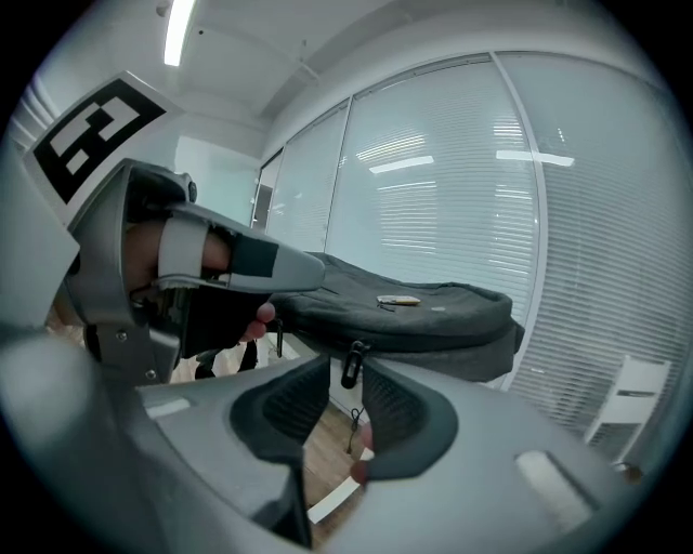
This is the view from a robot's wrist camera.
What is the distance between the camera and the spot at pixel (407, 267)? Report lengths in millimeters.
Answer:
Estimated at 729 mm.
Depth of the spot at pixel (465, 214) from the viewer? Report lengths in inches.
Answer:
I'd estimate 22.2 in.
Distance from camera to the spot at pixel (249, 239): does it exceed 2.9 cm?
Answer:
yes
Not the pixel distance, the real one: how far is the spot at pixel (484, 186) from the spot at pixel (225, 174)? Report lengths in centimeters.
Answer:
Estimated: 314.7 cm.
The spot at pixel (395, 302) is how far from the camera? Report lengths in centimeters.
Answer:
About 24.8 cm from the camera.
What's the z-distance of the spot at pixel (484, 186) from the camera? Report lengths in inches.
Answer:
About 19.8 in from the camera.
